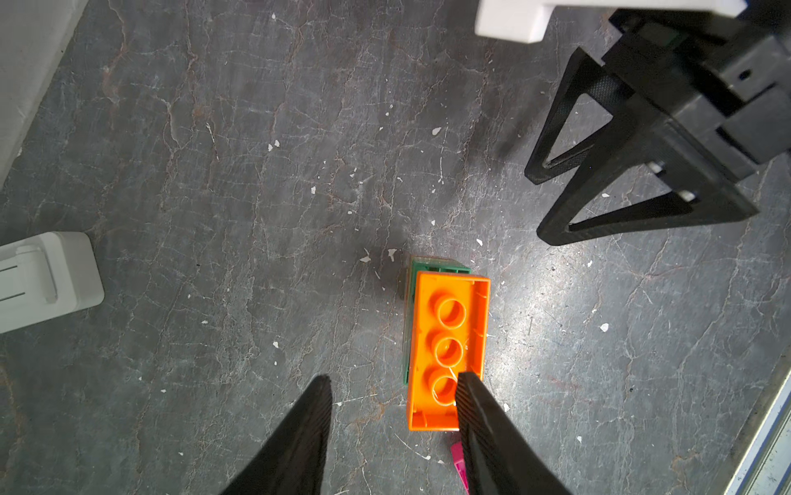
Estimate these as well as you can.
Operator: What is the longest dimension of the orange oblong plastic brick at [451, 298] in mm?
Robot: Around 66 mm.
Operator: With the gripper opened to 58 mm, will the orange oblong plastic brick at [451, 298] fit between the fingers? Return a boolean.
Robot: True
